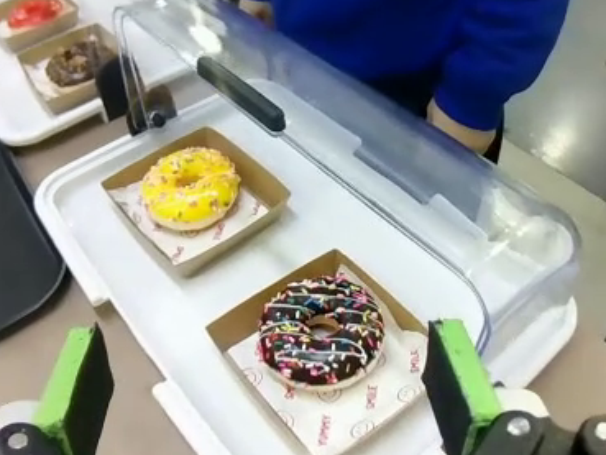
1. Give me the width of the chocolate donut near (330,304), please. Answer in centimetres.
9.1 centimetres
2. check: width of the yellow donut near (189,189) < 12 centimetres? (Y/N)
Y
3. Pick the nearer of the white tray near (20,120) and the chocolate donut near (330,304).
The chocolate donut
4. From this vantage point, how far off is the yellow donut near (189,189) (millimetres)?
543 millimetres
